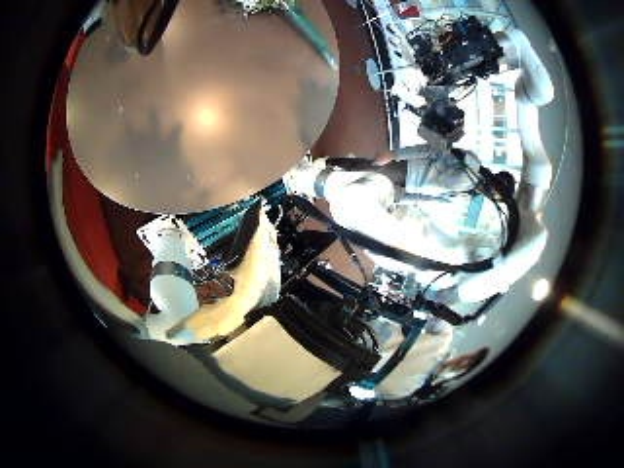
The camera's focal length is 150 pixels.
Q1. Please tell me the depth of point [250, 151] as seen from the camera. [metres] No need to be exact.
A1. 0.33 m.

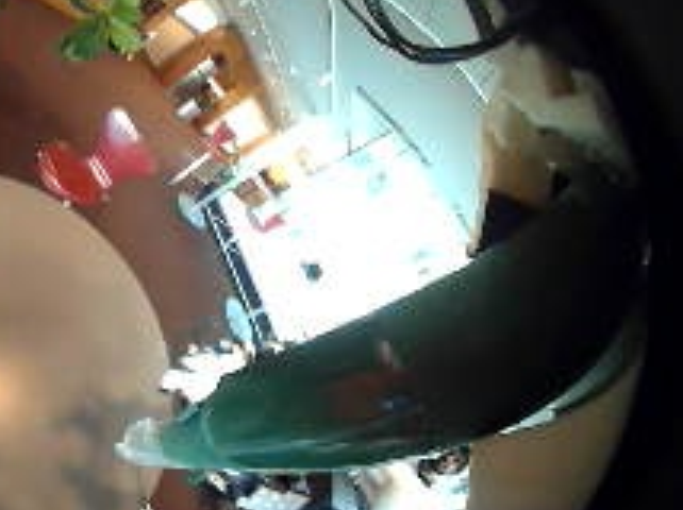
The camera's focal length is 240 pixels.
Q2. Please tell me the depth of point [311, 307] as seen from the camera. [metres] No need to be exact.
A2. 3.57 m.

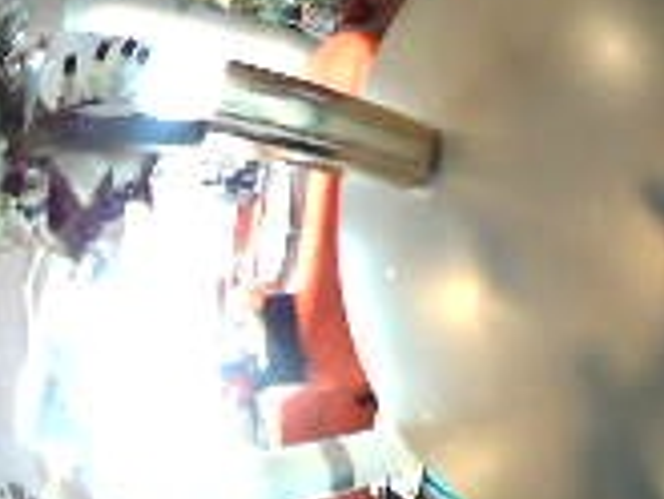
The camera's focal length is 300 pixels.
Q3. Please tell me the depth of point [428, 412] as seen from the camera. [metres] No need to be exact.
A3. 0.35 m.

